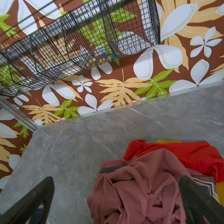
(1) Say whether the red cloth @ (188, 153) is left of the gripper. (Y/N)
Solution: N
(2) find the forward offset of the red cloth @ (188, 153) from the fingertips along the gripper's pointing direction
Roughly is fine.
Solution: 19 cm
